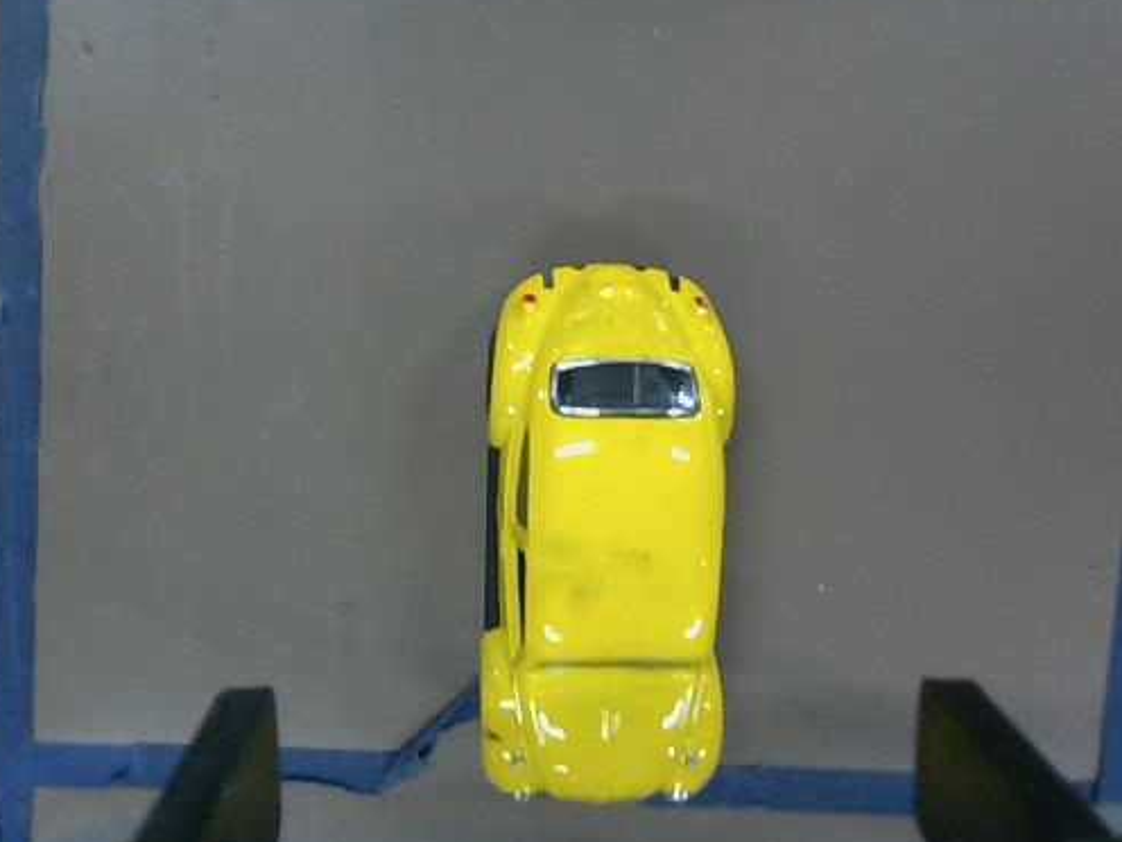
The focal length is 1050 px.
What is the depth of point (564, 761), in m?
0.190
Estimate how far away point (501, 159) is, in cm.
21.2
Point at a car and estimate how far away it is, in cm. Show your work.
Location: (611, 374)
Endpoints: (599, 802), (615, 266)
Size in pixels = √((615 − 599)² + (802 − 266)²) = 536 px
Physical size ≈ 10.0 cm
Depth = focal length × physical size ÷ size in pixels = 1050 × 10.0 ÷ 536 = 19.6 cm
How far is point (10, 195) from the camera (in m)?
0.209
